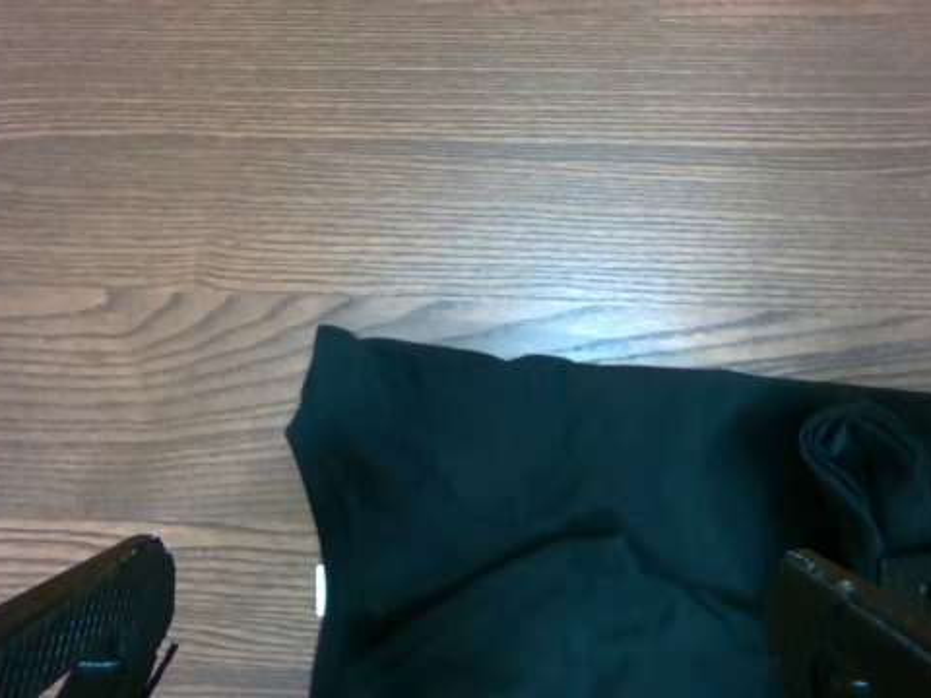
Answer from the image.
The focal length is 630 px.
I need to move sideways to line up with the fabric at (565,505), and the move is 4.5 centimetres to the right.
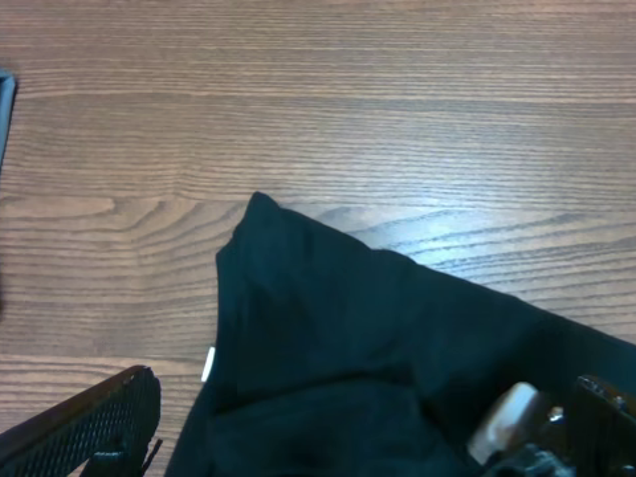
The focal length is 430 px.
I need to move sideways to line up with the fabric at (347,325), and the move is 1.3 centimetres to the left.
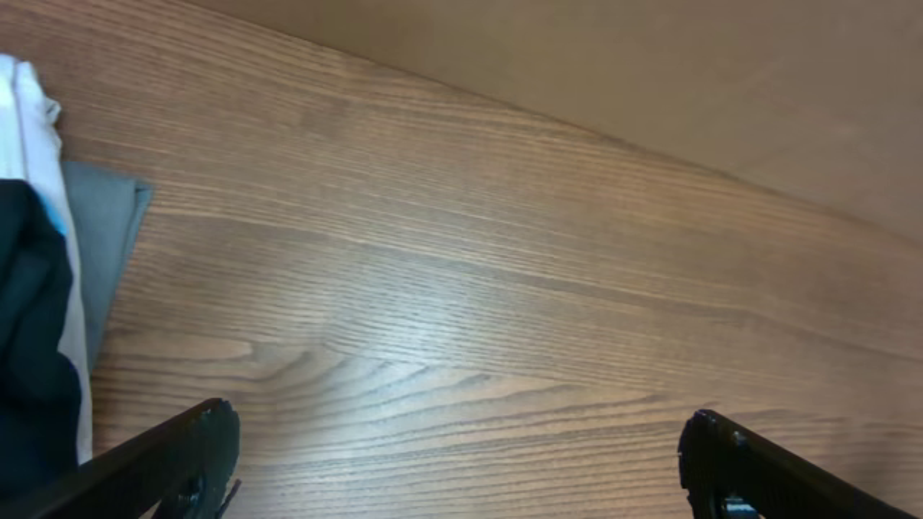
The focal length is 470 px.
I need to move sideways to line up with the dark fabric at (39,384), and the move is 20.1 centimetres to the left.
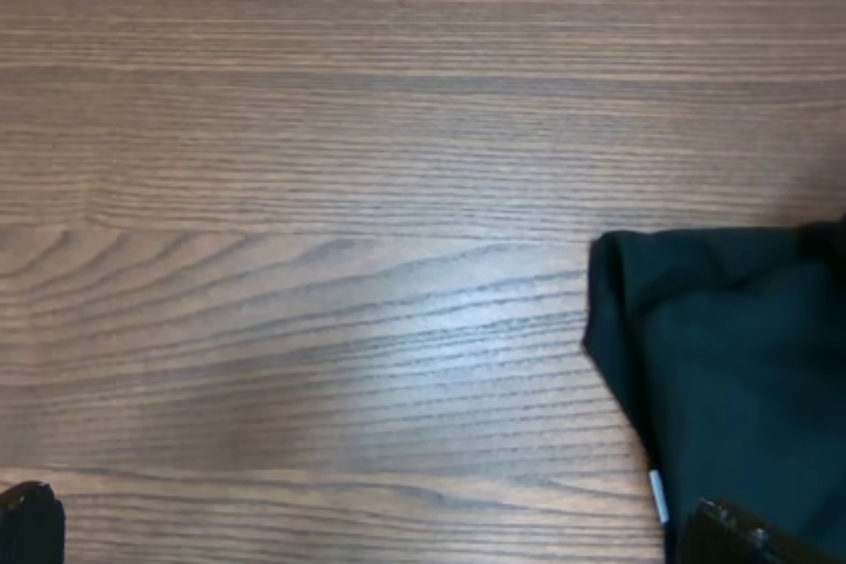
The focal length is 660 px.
I need to move sideways to line up with the dark fabric at (796,422), and the move is 20.4 centimetres to the right.
